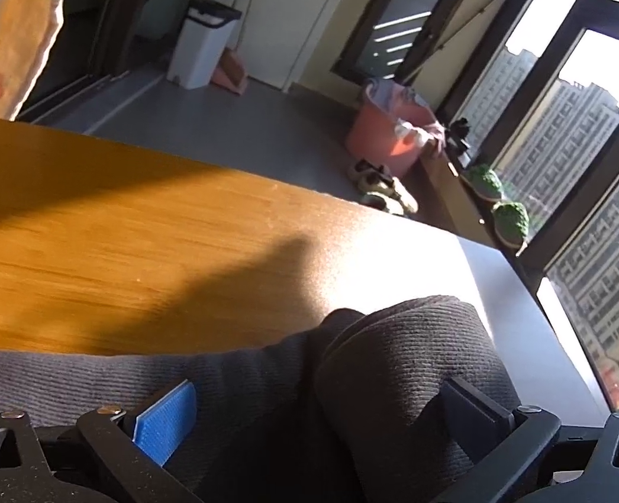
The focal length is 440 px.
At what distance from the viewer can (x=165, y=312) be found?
0.664 ft

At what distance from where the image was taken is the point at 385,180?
1.761 metres

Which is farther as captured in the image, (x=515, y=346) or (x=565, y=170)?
(x=565, y=170)

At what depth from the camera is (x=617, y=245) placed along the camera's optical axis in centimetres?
109.1

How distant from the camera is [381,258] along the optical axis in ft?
1.087

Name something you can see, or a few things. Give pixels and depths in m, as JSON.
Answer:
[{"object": "wooden table", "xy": [77, 244], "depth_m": 0.207}, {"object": "white bin", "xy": [204, 43], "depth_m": 1.724}, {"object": "pink bucket", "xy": [384, 132], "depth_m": 1.891}, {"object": "dark grey knit garment", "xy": [47, 380], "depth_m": 0.130}]

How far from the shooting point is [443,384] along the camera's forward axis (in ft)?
0.440

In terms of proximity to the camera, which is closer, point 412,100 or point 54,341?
point 54,341

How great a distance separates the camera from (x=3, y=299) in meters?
0.161

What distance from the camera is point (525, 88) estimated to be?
1.688 meters

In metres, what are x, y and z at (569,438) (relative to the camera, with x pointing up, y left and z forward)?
(-0.041, -0.058, 0.080)

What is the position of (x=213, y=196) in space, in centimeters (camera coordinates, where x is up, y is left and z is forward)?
(3.8, 6.5, 29.6)

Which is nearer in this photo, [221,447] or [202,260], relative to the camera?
[221,447]

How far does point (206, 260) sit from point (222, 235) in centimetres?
2.7

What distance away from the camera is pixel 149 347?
18.3cm

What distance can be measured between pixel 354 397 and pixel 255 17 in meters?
2.369

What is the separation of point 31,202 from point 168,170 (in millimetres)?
104

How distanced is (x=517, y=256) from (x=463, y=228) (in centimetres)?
33.4
